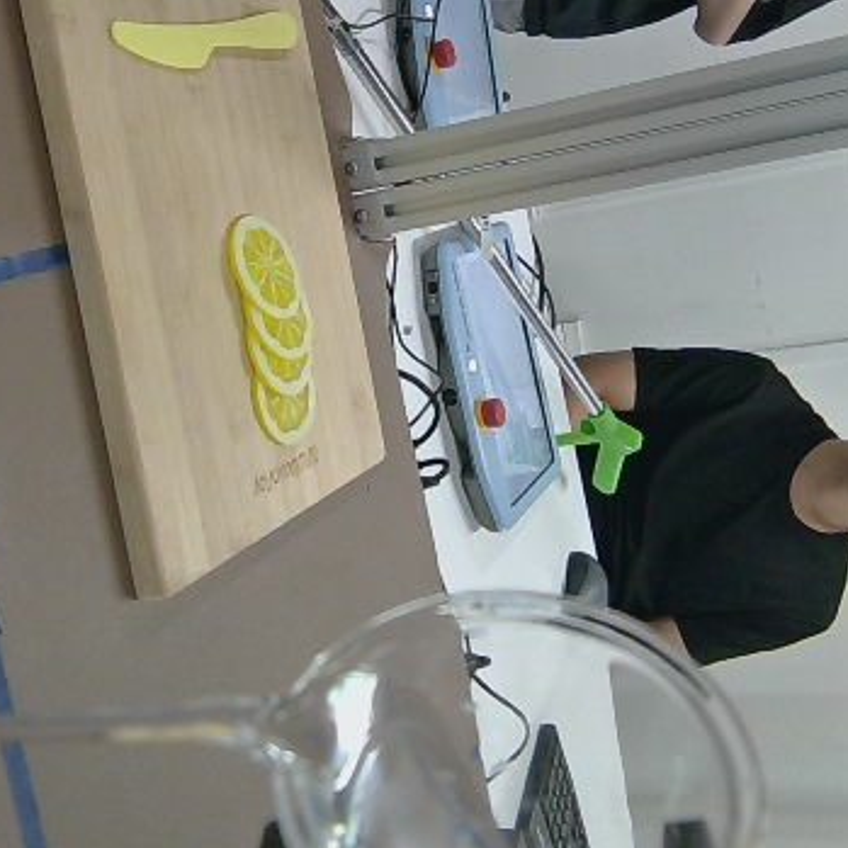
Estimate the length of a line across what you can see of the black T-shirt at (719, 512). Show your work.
Real size: about 46.3 cm
Edges: (684, 351), (750, 652)
Size in the image = sqrt((750 - 684)^2 + (652 - 351)^2) = 308 px
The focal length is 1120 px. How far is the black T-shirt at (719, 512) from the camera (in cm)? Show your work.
Depth = focal length * real size / size in the image = 1120 * 46.3 / 308 = 168.4 cm
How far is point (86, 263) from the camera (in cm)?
49.7
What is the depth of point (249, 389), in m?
0.583
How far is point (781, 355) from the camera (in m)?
2.545
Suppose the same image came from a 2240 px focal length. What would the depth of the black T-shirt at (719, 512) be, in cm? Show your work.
Depth = focal length * real size / size in the image = 2240 * 46.3 / 308 = 336.7 cm
